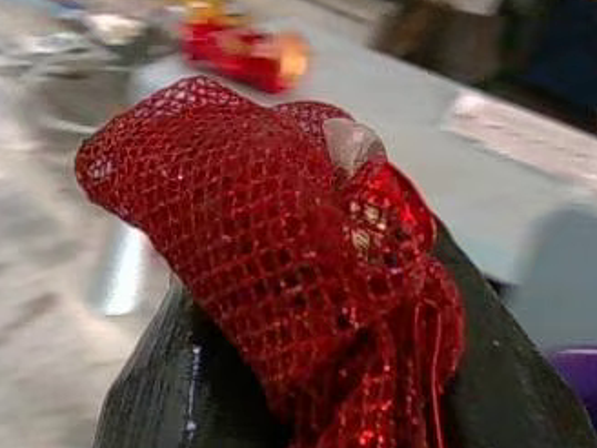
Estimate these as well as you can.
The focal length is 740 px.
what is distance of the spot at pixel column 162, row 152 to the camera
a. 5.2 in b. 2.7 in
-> b. 2.7 in
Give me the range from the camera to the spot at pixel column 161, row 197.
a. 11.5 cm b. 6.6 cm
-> b. 6.6 cm
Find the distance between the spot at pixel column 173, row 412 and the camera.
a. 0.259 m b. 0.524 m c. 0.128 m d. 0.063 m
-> d. 0.063 m
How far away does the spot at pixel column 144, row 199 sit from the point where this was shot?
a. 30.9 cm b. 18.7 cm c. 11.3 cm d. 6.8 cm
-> d. 6.8 cm
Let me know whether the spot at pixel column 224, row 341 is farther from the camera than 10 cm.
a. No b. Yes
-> a. No
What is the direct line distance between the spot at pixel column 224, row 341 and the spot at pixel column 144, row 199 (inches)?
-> 0.6 in
